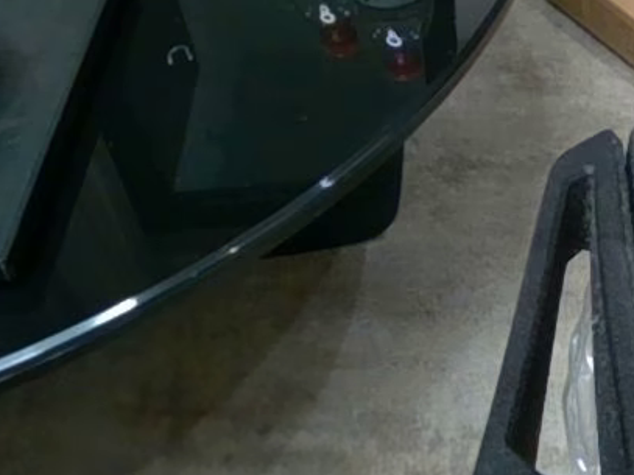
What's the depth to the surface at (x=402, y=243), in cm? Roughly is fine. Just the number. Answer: 104
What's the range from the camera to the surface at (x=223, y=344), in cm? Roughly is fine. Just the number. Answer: 99
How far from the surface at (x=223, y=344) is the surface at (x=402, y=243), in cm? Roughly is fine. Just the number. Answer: 20
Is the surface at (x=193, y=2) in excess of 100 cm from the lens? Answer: No
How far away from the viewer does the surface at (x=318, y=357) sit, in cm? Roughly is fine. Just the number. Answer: 96
